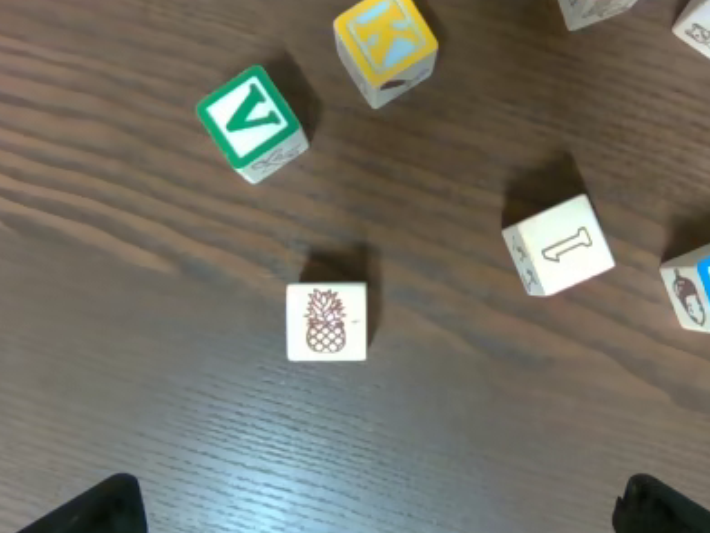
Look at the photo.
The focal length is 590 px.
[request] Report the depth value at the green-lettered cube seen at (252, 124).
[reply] approximately 22.0 cm
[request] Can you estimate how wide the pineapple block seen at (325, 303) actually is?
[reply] approximately 3.0 cm
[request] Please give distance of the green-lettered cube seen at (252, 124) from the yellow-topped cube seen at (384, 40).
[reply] approximately 5.8 cm
